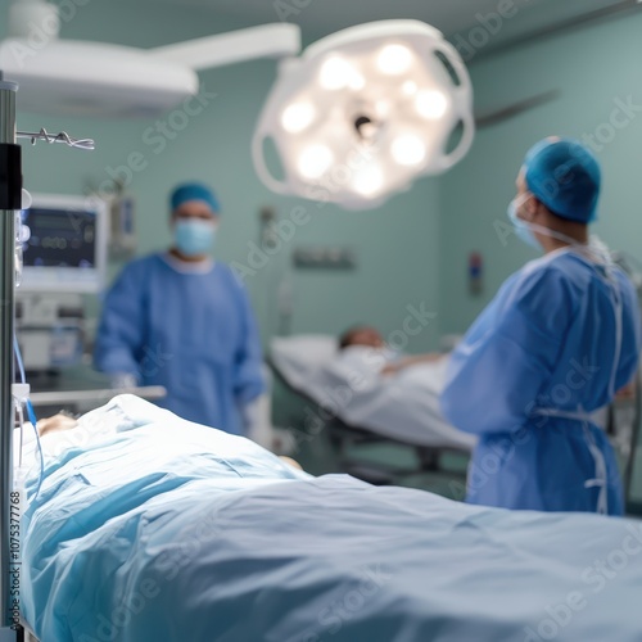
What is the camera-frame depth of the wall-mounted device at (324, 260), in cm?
485.9
